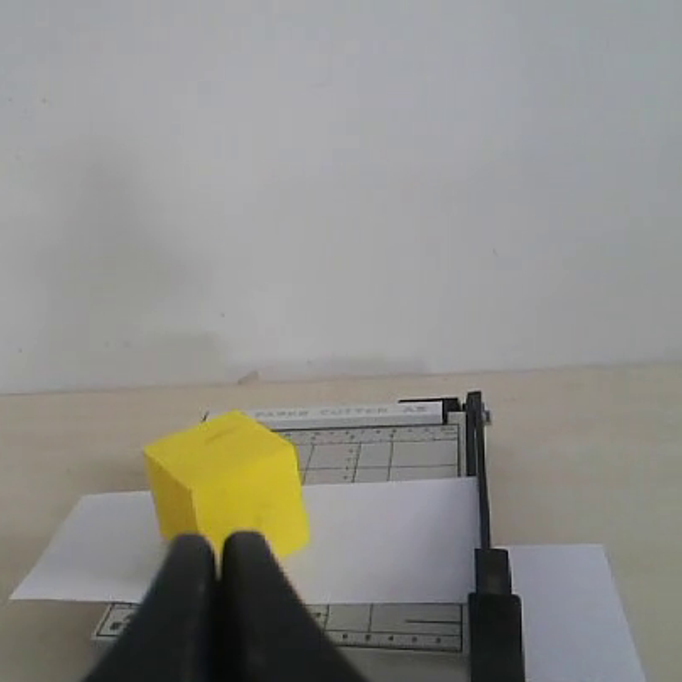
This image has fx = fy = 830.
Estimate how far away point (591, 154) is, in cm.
60.1
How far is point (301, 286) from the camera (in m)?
0.699
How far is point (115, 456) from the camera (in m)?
0.664
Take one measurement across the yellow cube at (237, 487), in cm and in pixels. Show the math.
Physical span ≈ 8.0 cm
Edges: (154, 503), (299, 476)
Span in pixels = √((299 − 154)² + (503 − 476)²) = 147 px
